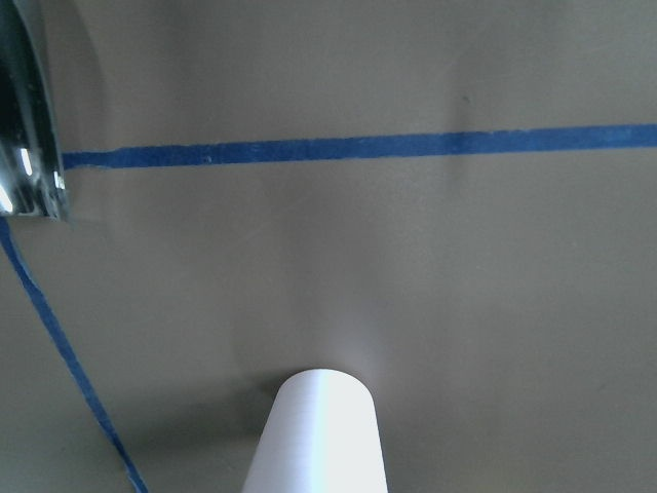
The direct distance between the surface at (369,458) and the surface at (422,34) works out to 7.5 inches.
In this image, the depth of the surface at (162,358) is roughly 11.0 inches.
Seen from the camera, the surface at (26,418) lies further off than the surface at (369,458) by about 3.6 inches.
